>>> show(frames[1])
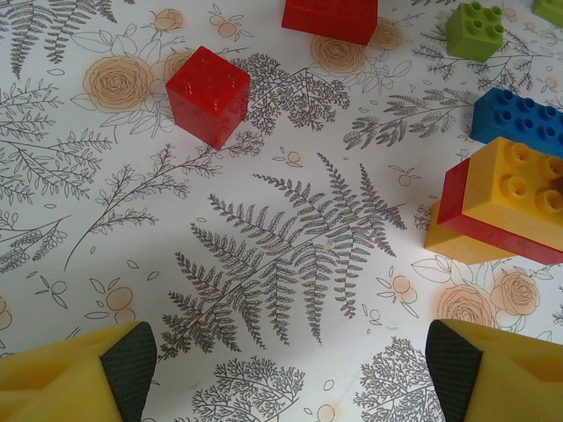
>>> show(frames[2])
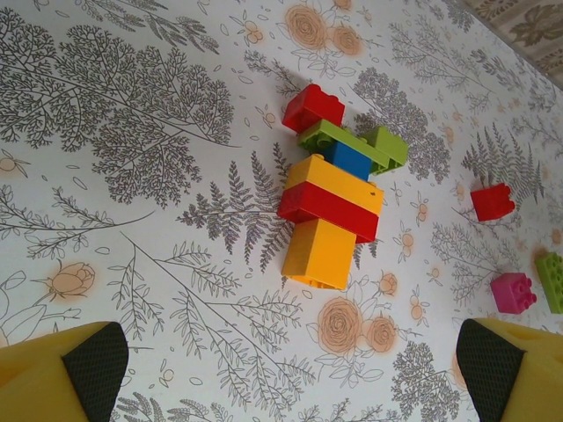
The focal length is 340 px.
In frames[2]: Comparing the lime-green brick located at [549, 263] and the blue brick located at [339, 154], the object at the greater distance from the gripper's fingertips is the lime-green brick.
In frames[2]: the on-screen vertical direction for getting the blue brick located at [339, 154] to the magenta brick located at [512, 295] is down
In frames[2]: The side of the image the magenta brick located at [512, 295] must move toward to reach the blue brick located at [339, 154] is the left.
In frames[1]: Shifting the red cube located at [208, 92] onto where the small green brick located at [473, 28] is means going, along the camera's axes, 17 cm to the right, 7 cm up and 6 cm forward.
